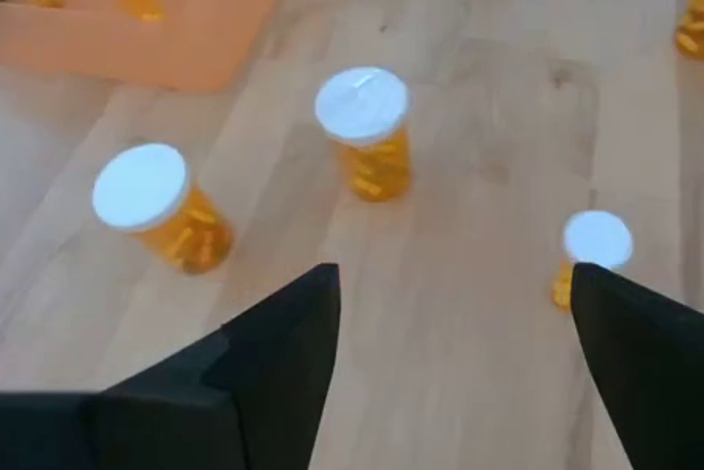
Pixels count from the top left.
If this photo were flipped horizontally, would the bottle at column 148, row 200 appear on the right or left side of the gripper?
right
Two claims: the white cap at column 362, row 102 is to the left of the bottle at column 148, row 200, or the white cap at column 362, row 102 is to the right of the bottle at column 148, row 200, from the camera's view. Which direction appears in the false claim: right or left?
left
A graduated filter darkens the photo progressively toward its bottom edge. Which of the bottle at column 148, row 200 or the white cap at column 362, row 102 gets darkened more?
the bottle
